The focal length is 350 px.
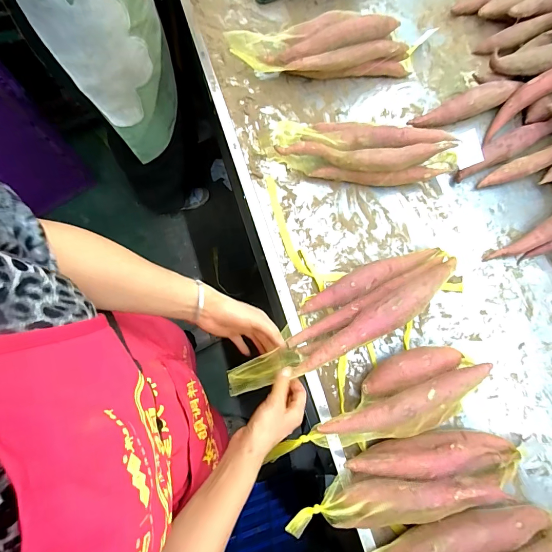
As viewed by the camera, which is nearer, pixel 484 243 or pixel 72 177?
pixel 484 243

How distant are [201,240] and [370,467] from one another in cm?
111.6

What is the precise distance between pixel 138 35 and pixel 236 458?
75.8 cm

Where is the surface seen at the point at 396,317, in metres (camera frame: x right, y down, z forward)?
(0.182, 0.063, 0.521)

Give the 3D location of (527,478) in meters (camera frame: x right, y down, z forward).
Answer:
(0.414, 0.333, 0.569)

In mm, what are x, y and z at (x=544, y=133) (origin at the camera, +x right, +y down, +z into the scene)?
(519, -276, 667)

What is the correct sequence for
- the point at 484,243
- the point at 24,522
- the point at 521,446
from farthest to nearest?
the point at 484,243, the point at 521,446, the point at 24,522

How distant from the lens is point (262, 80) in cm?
69.7

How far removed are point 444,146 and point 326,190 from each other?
8.63 inches

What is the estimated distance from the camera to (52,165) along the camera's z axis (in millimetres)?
1206

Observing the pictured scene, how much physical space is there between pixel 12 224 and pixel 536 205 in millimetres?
829

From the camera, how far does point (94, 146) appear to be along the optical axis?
4.957 feet

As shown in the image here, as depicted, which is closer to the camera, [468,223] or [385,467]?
[385,467]

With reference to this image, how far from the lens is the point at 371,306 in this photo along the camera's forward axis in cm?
54.2

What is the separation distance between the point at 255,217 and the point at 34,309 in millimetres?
428

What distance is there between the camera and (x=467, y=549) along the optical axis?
0.478 metres

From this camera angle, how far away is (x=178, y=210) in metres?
1.420

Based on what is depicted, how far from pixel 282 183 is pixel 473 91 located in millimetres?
408

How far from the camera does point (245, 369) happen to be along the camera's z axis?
0.529 meters

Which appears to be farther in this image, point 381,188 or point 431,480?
point 381,188

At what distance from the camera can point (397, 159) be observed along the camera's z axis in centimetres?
59.5

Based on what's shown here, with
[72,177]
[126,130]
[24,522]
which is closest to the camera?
[24,522]

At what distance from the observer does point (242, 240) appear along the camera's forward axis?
4.686ft
